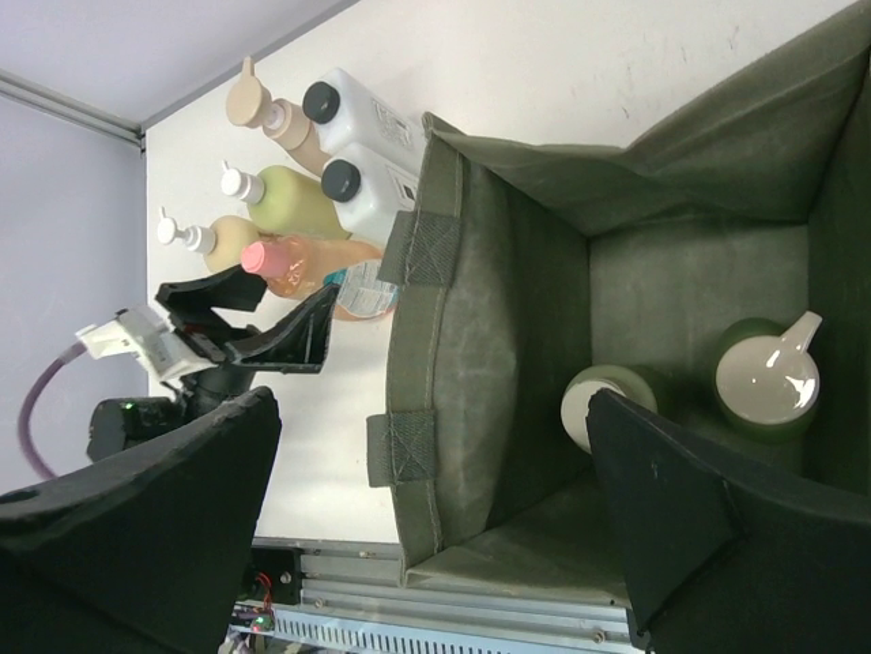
Operator: sideways offset the canvas bag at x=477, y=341 vs gripper
Report lengths in inches.
Robot: 1.0 to the right
Operator: Please say if the pump-top bottle is on the left or right of the tool.
Robot: right
Operator: I'd like the distance from the camera to the canvas bag. Report lengths in inches.
Robot: 12.4
Operator: Find the depth of the pump-top bottle. Report lengths in inches.
Robot: 11.1
